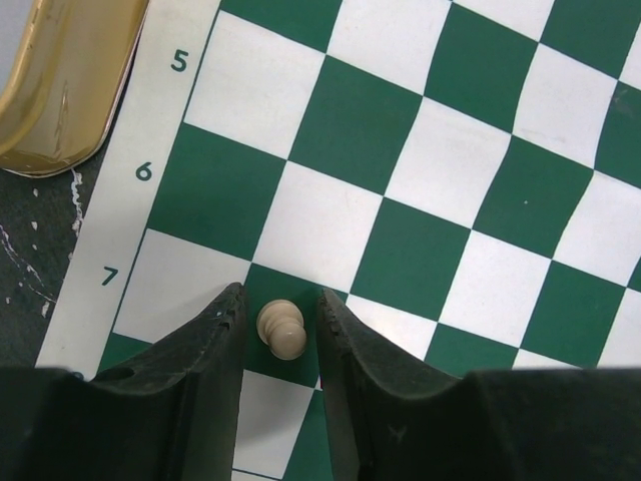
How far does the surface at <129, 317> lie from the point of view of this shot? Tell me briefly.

It's roughly 0.141 m from the lens.

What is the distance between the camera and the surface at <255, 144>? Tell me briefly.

Depth: 0.145 m.

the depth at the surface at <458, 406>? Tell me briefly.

Its depth is about 0.037 m.

